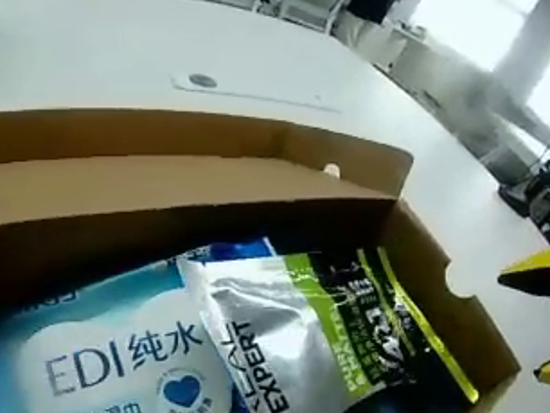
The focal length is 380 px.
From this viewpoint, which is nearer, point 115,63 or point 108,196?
point 108,196

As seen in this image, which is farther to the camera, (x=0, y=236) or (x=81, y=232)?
(x=81, y=232)

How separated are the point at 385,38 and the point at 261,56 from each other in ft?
11.560

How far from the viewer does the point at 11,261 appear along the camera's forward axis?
13.4 cm

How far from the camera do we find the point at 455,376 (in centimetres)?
18.5

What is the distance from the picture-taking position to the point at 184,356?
15.6cm

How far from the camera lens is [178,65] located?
1.723ft

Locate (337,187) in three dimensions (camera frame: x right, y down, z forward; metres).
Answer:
(0.043, -0.014, 0.264)

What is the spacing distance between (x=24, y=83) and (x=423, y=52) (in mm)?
4820

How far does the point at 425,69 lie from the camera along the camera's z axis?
433.8cm

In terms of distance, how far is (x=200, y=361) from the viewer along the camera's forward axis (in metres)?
0.156

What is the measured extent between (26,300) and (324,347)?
0.140 metres

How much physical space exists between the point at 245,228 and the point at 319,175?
5.04 inches

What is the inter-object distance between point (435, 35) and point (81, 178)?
5289mm

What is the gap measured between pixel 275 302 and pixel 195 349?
1.75 inches

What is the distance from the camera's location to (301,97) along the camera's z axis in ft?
1.986

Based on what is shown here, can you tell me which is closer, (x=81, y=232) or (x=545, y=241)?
(x=81, y=232)

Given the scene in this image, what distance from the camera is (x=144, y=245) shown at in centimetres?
17.4

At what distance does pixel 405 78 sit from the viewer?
4.464 meters

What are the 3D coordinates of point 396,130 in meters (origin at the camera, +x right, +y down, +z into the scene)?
(0.233, -0.151, 0.697)

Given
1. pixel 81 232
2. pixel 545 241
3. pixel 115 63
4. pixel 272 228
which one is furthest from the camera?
pixel 545 241

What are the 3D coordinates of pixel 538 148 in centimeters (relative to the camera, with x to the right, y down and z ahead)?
(169.5, -43.2, 200.7)

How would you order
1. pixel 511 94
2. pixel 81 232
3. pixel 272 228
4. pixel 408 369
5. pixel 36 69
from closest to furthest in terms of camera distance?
pixel 81 232 → pixel 408 369 → pixel 272 228 → pixel 36 69 → pixel 511 94
